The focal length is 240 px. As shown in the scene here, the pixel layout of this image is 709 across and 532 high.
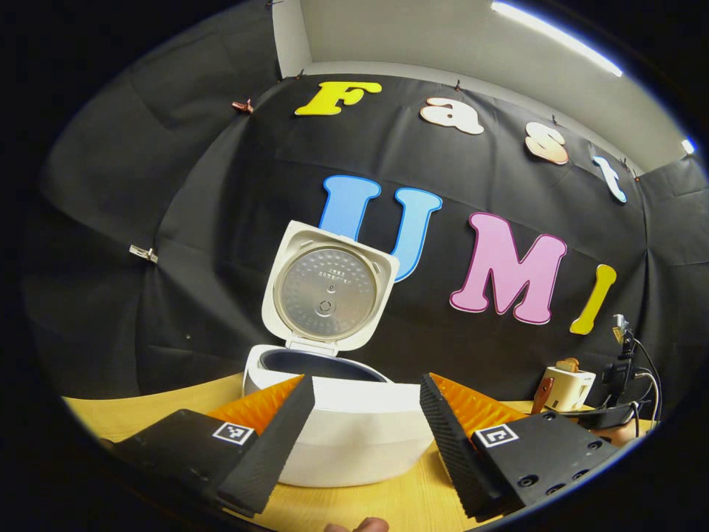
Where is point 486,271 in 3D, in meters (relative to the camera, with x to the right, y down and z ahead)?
(0.349, 0.015, 0.557)

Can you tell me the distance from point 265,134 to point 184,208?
41.4cm

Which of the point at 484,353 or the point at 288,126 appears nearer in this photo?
the point at 484,353

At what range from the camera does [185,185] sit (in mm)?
604

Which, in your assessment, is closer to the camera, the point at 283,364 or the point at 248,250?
the point at 283,364

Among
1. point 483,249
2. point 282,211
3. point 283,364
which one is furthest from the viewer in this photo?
point 282,211

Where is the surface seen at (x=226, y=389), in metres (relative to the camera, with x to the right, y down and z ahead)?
(-0.281, 0.296, 0.387)

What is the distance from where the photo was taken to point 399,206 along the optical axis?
0.60m

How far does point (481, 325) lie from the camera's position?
22.38 inches

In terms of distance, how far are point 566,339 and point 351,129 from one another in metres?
1.10

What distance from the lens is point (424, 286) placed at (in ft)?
1.93

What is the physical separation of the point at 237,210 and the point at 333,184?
32.3cm

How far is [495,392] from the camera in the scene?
1.840 ft

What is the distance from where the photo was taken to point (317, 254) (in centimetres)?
43.8

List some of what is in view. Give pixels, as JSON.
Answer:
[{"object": "wooden table", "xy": [142, 414]}]

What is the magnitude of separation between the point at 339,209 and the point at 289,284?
29.2 centimetres

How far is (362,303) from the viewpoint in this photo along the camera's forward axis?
1.596ft

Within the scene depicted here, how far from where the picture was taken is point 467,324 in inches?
22.59
